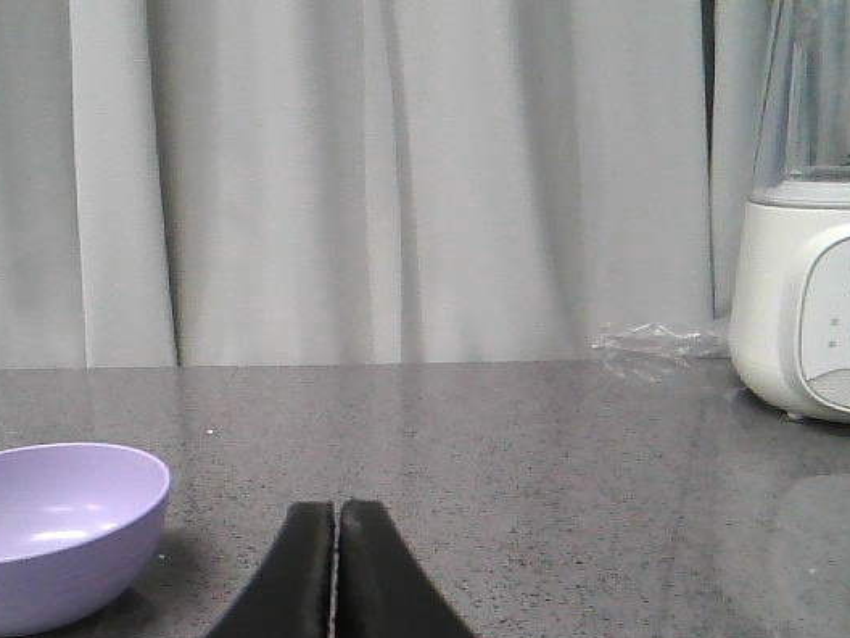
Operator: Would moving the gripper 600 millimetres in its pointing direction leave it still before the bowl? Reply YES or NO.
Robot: NO.
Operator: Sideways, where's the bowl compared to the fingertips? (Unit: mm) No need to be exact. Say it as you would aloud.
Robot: One hundred sixty-five millimetres left.
